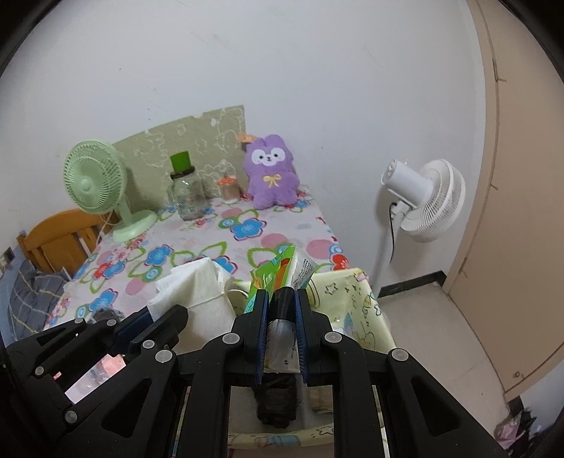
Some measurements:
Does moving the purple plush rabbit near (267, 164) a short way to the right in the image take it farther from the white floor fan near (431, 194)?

no

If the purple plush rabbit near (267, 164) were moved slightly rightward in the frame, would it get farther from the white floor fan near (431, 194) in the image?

no

